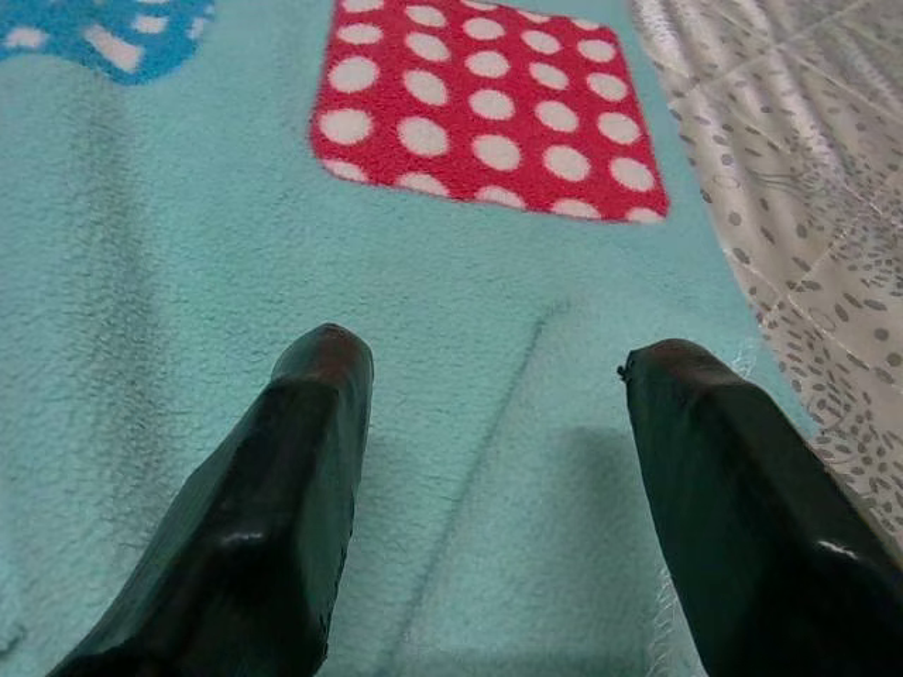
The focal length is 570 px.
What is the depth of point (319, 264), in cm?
15.5
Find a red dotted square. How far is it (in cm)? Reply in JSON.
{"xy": [459, 99], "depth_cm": 22.7}
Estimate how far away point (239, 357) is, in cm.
13.2
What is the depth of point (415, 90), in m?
0.222
